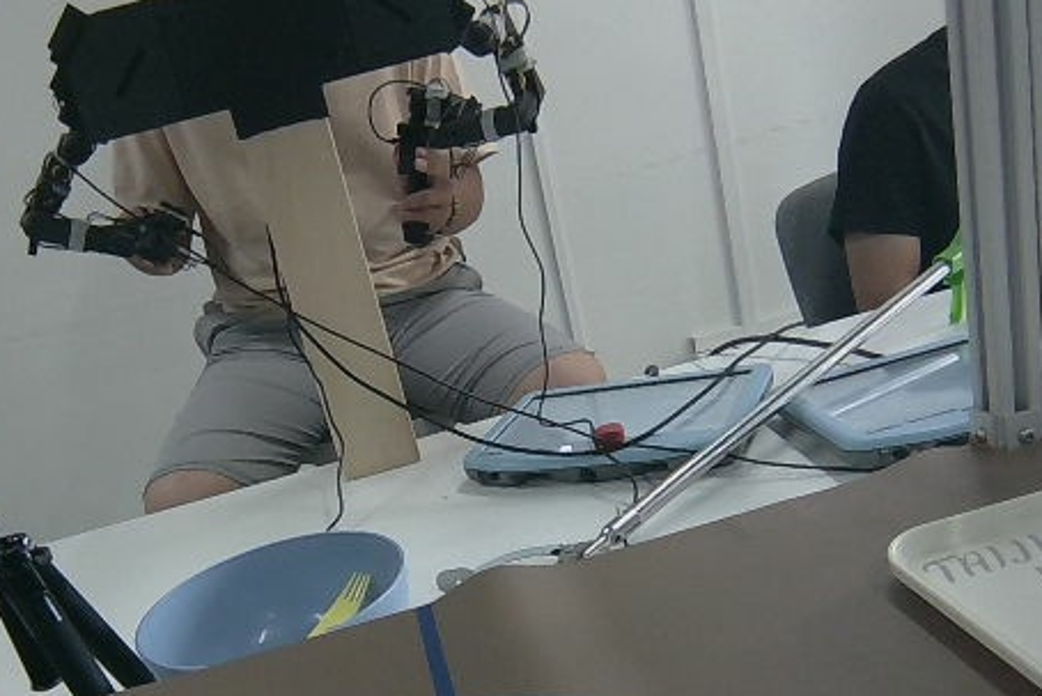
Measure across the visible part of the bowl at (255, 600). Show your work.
True size ≈ 19.3 cm
Edge pixels: (136, 637), (402, 557)
Size in pixels = √((402 − 136)² + (637 − 557)²) = 278 px
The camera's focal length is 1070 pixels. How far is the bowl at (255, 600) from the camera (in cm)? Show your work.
Distance = focal length × true size / size in pixels = 1070 × 19.3 / 278 = 74.3 cm
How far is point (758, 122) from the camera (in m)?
2.487
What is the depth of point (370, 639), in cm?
63.3
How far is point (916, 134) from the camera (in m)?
1.408
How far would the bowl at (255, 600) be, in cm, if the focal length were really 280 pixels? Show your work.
Distance = focal length × true size / size in pixels = 280 × 19.3 / 278 = 19.4 cm
